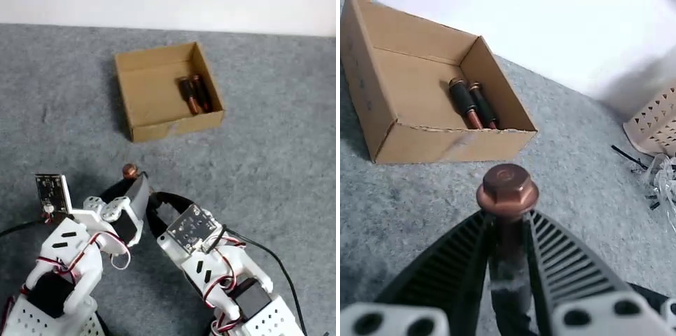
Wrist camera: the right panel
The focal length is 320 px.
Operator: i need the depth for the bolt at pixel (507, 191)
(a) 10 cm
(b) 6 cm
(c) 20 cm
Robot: (a) 10 cm
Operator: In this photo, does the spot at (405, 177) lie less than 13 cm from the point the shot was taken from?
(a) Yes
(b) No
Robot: (b) No
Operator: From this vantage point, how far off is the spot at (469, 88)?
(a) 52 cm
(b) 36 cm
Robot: (b) 36 cm
